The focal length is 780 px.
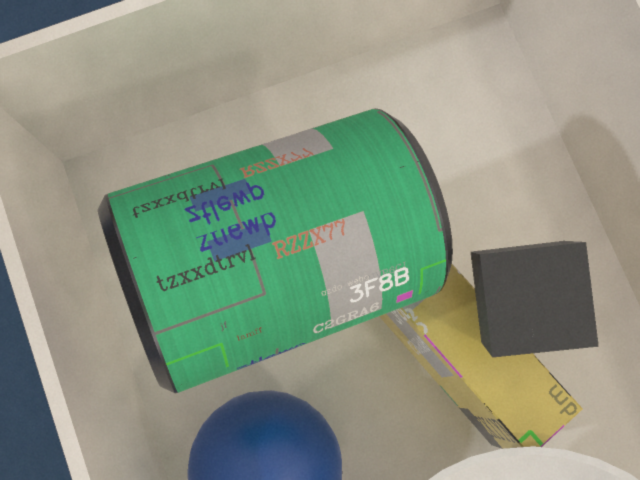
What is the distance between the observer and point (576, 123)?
1.271ft

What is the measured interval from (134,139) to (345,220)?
0.637ft

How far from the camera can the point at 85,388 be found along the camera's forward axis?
0.299 m

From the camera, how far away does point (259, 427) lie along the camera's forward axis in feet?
1.037

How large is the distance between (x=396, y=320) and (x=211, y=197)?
0.428ft

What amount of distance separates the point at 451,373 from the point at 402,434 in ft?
0.227

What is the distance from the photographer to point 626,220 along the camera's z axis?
0.373 meters

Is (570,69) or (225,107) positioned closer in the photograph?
(570,69)

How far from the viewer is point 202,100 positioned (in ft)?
1.313

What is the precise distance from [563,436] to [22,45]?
299 mm

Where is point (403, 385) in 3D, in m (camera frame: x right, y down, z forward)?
(0.041, 0.072, 0.386)

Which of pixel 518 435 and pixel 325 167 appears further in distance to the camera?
pixel 518 435

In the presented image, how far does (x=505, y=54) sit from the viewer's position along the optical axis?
419 mm

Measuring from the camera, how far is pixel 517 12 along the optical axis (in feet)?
1.334

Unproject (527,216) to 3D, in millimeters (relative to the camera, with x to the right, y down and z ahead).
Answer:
(107, -12, 403)

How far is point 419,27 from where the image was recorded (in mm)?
415

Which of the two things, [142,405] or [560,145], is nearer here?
[142,405]

